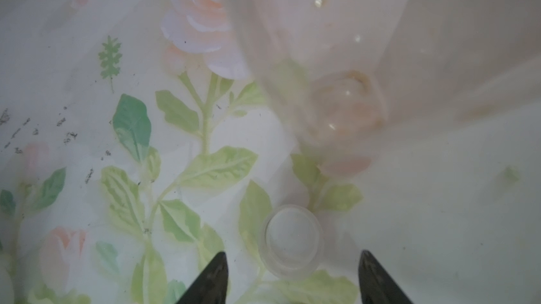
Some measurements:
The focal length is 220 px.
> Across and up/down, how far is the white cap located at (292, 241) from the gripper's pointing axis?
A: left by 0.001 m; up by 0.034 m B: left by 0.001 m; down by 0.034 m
B: left by 0.001 m; down by 0.034 m
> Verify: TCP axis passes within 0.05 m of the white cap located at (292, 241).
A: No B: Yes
B: Yes
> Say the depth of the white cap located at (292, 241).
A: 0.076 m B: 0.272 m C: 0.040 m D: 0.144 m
D: 0.144 m
